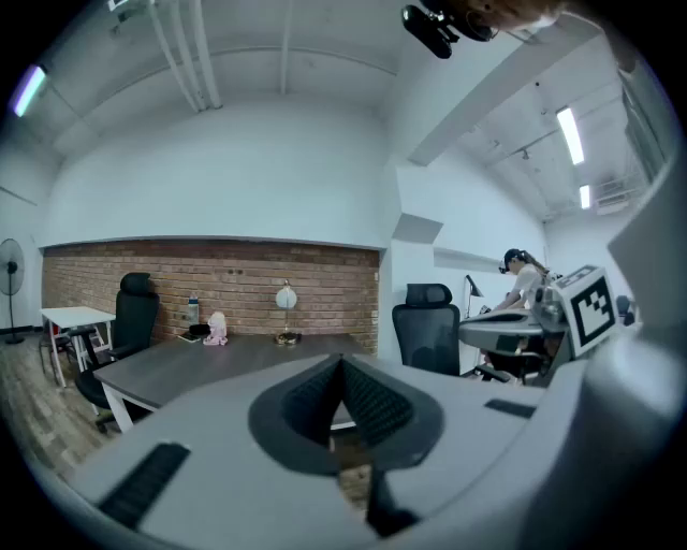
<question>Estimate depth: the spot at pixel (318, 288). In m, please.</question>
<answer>1.179</answer>
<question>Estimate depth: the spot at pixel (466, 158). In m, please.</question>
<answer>1.694</answer>
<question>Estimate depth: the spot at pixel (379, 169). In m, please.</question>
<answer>1.262</answer>
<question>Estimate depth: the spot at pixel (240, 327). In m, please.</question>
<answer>1.006</answer>
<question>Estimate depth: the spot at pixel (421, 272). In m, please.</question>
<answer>1.191</answer>
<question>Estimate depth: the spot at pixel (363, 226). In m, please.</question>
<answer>1.163</answer>
